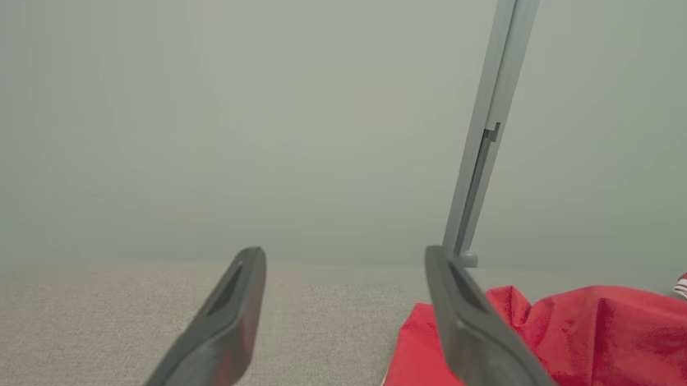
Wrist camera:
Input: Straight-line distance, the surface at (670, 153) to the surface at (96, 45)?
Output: approx. 1.021 m
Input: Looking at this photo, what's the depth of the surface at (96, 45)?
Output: approx. 0.595 m
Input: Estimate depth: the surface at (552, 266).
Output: approx. 0.839 m
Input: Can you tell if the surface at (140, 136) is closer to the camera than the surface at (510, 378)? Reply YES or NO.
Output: NO
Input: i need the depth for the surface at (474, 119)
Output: approx. 0.702 m
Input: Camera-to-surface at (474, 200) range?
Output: approx. 0.766 m
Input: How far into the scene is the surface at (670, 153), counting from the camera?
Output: approx. 0.769 m
